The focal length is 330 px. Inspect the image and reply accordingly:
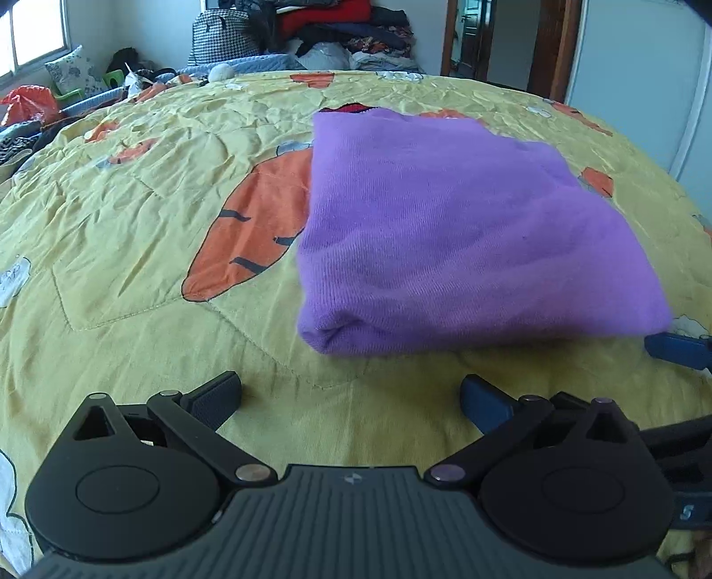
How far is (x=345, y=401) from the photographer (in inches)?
5.67

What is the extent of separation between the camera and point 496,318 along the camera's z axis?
0.147m

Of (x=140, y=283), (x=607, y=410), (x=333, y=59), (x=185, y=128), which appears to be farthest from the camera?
(x=333, y=59)

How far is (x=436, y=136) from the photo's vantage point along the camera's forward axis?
264 millimetres

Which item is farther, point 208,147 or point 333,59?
point 333,59

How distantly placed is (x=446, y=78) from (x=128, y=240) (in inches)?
28.01

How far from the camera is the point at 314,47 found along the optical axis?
153.1 centimetres

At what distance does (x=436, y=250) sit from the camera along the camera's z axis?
184mm

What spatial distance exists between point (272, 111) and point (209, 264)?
0.322 meters

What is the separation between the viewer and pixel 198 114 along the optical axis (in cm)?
40.6

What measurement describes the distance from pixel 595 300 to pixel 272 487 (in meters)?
0.190

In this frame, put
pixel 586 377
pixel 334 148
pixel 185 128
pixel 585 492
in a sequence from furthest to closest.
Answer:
pixel 185 128 > pixel 334 148 > pixel 586 377 > pixel 585 492

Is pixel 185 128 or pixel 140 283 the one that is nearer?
pixel 140 283

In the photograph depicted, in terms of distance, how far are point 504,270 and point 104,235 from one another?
0.307 metres

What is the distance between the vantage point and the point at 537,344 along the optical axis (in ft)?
0.529

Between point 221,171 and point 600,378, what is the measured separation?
34.3 centimetres

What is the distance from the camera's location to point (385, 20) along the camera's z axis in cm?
150.6

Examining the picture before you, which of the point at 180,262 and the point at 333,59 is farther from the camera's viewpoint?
the point at 333,59

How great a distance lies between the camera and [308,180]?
266 mm

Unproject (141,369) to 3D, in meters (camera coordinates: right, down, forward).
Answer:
(-0.113, 0.037, 0.150)

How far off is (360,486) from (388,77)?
734 millimetres

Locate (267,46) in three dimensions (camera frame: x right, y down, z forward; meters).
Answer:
(-0.493, -1.486, 1.481)

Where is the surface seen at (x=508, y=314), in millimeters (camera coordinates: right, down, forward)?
(76, 7, 148)
